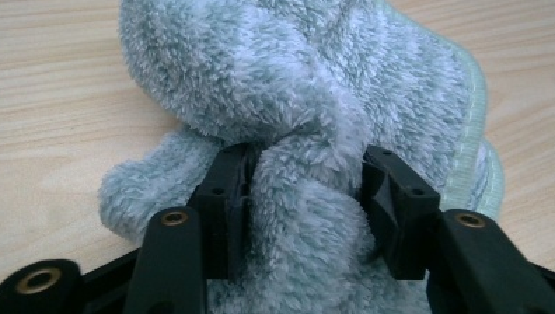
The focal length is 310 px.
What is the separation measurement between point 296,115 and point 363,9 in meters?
0.064

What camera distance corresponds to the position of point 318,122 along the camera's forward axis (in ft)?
0.278

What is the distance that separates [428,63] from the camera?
105 millimetres

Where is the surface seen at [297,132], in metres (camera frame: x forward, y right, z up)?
(0.086, 0.006, 0.007)

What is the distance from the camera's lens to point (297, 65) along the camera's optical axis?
87 millimetres

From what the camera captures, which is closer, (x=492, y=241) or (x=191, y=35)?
(x=492, y=241)

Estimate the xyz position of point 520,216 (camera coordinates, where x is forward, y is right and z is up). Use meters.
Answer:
(0.126, 0.102, -0.025)

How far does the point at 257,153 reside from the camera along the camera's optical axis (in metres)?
0.097

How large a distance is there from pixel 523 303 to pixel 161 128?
0.129 metres

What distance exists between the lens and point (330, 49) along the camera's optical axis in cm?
10.7

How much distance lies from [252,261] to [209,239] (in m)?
0.016

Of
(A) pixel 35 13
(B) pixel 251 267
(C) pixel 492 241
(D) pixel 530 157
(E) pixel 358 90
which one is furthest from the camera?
(A) pixel 35 13

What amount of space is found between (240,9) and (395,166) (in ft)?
0.219

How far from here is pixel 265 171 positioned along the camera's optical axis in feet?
0.272

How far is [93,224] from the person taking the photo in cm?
11.0

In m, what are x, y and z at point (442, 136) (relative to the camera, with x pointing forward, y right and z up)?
(0.097, 0.053, 0.007)

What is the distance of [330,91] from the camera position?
0.289 ft

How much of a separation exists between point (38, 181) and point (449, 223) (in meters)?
0.139

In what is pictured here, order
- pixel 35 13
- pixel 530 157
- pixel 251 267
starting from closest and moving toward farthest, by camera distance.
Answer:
1. pixel 251 267
2. pixel 530 157
3. pixel 35 13

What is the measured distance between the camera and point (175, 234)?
0.200 ft

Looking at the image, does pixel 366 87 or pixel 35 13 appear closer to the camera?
pixel 366 87

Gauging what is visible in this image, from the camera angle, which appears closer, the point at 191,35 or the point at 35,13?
the point at 191,35

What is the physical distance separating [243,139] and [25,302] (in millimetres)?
64
